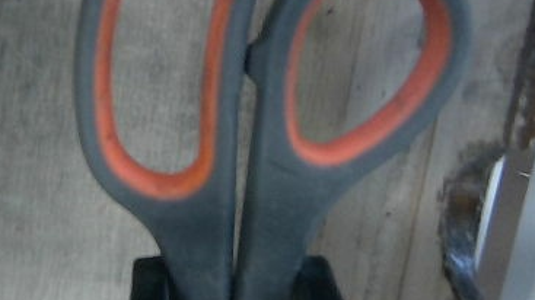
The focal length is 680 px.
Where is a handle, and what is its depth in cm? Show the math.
Position in the image: (184, 207)
Edges: (75, 89), (237, 108)
Size in pixels = √((237 - 75)² + (108 - 89)²) = 163 px
True size ≈ 3.5 cm
Distance = focal length × true size / size in pixels = 680 × 3.5 / 163 = 14.6 cm
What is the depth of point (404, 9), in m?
0.202
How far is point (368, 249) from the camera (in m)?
0.196
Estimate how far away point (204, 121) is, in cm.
14.1
